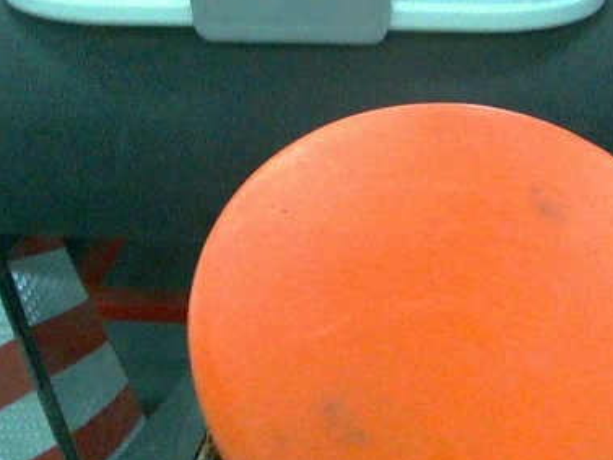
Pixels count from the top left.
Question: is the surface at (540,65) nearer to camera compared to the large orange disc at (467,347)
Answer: no

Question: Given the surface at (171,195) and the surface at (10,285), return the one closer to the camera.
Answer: the surface at (171,195)

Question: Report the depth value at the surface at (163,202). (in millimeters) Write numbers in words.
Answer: two hundred sixteen millimetres

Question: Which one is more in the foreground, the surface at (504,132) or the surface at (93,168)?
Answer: the surface at (504,132)

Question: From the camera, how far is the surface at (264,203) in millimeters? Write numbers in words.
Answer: sixty-five millimetres

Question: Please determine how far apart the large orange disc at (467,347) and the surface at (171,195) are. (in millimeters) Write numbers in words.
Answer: one hundred sixty-eight millimetres

